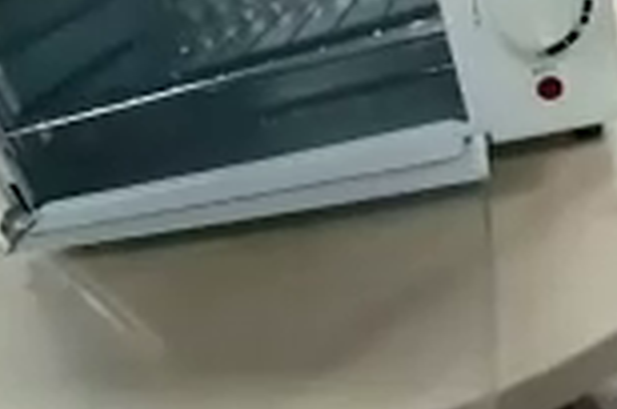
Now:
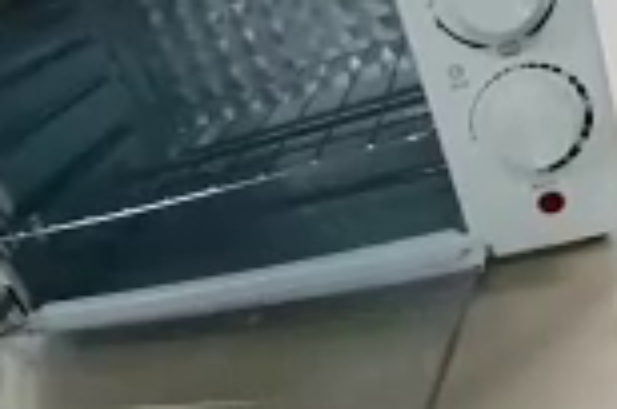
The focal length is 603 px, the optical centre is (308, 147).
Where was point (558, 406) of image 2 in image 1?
[554, 278]
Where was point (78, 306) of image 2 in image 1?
[80, 207]
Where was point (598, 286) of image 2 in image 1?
[595, 174]
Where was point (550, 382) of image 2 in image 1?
[546, 257]
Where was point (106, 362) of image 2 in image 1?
[106, 269]
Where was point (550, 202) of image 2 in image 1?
[549, 88]
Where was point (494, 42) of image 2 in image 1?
out of view
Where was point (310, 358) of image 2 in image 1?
[311, 244]
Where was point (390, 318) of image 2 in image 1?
[390, 208]
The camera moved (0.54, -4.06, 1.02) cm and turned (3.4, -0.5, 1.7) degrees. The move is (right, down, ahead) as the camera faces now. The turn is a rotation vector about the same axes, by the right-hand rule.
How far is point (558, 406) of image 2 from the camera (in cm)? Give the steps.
Match in image 1: (554, 278)
Lens distortion: too large to triangulate
Depth by eye ≈ 22.4 cm
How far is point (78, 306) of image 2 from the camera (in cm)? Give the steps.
Match in image 1: (80, 207)
Lens distortion: too large to triangulate
Depth by eye ≈ 39.5 cm
